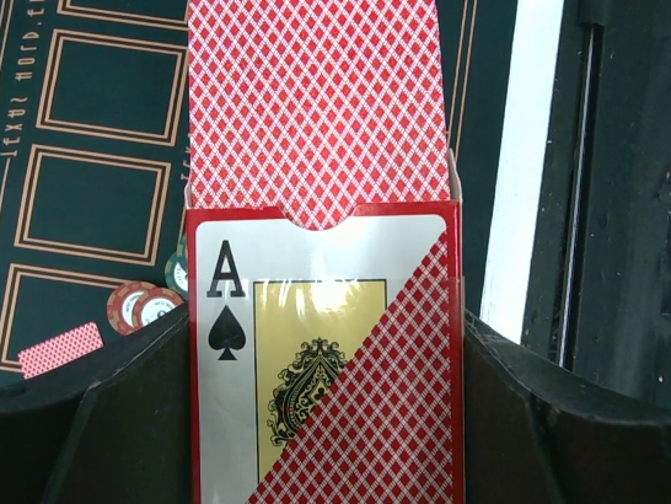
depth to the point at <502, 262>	36.3 cm
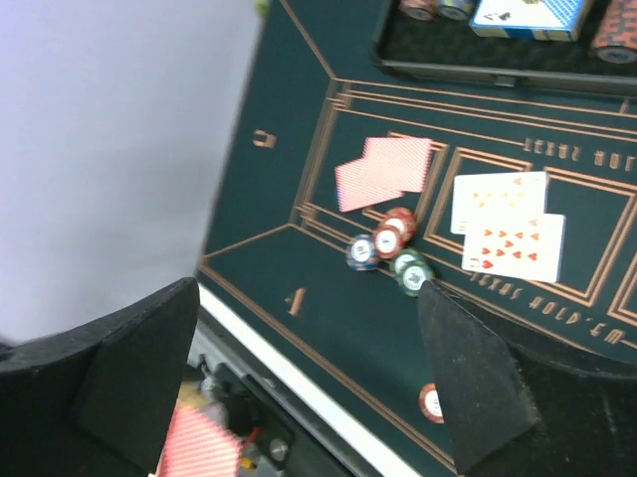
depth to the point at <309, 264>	56.6 cm
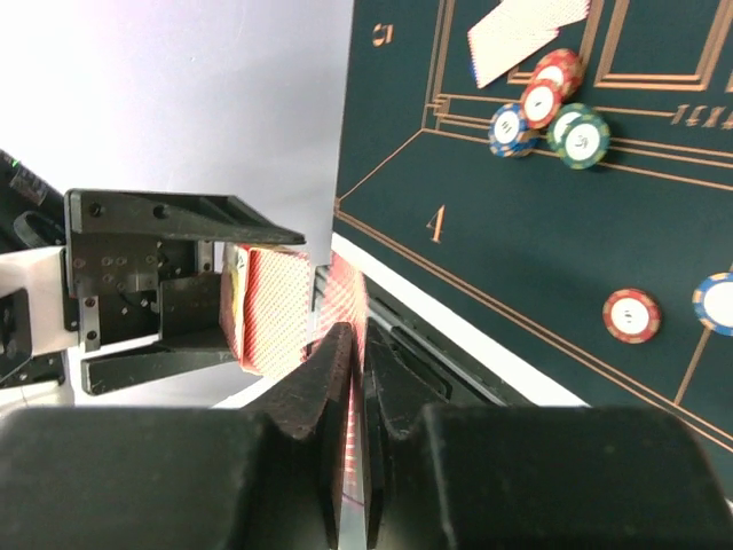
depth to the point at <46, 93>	55.8 cm
